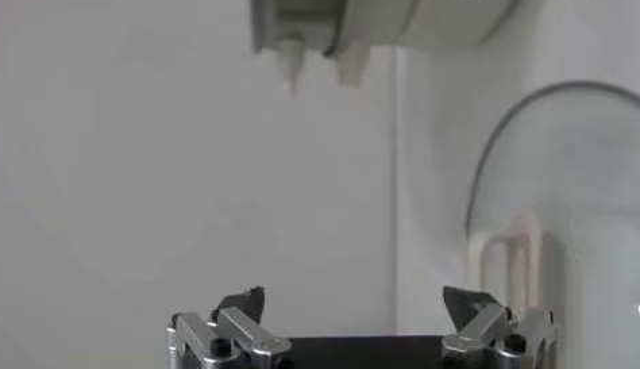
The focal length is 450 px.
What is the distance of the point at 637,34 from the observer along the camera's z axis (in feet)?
0.835

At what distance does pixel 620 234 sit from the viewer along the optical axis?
269 millimetres

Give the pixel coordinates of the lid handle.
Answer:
(509,256)

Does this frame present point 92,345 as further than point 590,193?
Yes

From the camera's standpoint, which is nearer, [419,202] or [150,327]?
[419,202]

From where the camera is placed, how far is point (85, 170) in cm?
67.4

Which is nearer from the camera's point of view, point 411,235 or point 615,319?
point 615,319

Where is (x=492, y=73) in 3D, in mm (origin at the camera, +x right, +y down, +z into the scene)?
(159, -102, 409)

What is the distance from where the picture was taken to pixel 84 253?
0.684m

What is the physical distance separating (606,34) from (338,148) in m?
0.477

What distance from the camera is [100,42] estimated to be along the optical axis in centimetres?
66.0

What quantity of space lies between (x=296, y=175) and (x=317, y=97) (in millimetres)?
128

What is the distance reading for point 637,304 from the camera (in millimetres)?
258

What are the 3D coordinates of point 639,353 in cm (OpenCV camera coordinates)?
(19.0, 10.0, 25.8)

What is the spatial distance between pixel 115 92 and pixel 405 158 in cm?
44.6

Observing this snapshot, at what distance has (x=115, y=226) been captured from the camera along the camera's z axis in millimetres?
687

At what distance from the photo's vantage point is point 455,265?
20.15 inches

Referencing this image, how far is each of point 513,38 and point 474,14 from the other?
0.137 ft
